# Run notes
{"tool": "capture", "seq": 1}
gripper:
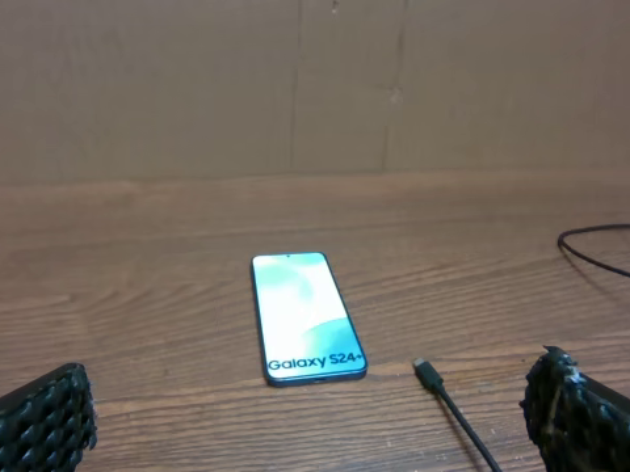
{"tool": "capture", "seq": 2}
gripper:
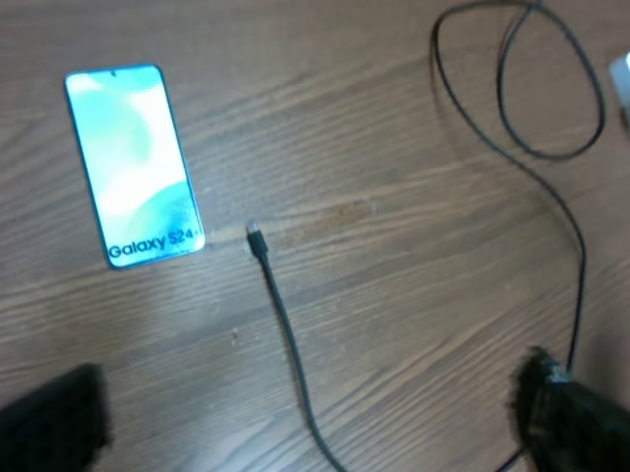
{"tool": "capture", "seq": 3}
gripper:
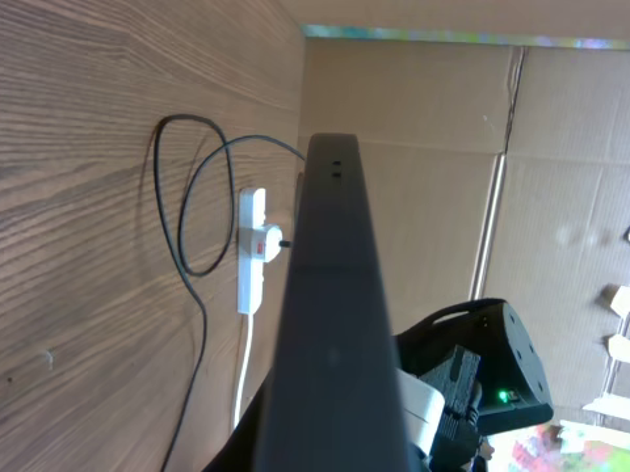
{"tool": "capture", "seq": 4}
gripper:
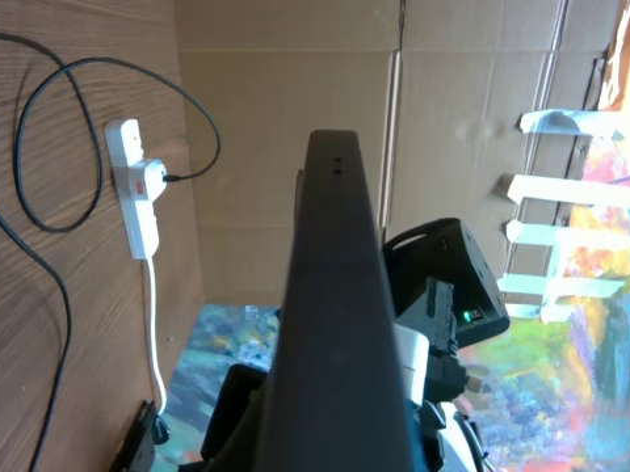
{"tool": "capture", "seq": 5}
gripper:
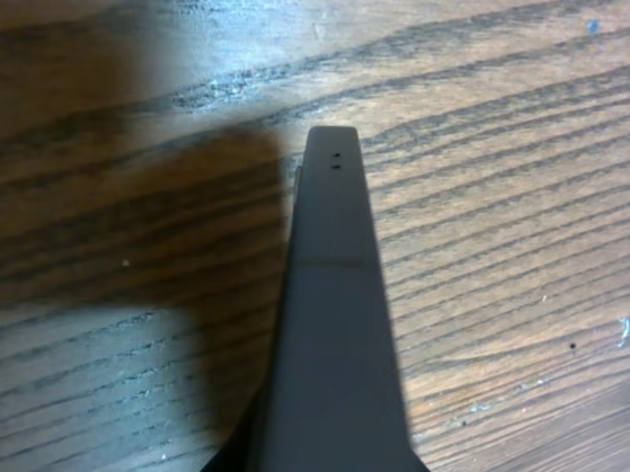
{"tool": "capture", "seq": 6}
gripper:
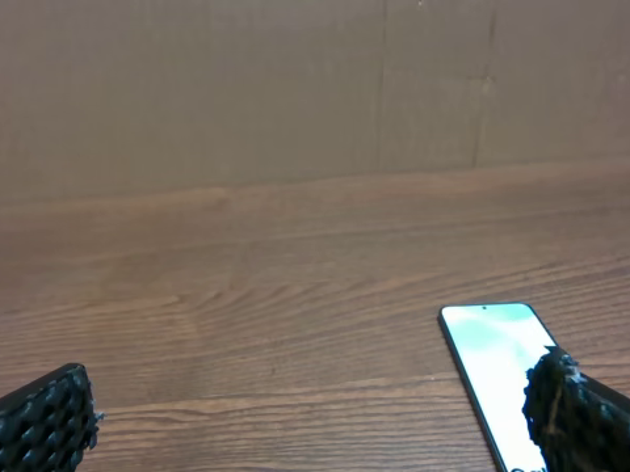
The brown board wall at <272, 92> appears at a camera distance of 56.0cm.
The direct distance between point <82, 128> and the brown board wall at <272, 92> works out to 25.6cm.
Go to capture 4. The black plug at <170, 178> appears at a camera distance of 59.9cm.
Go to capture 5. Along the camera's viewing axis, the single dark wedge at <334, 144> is 9.0cm out.
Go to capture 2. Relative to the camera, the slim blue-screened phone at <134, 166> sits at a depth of 32.8cm.
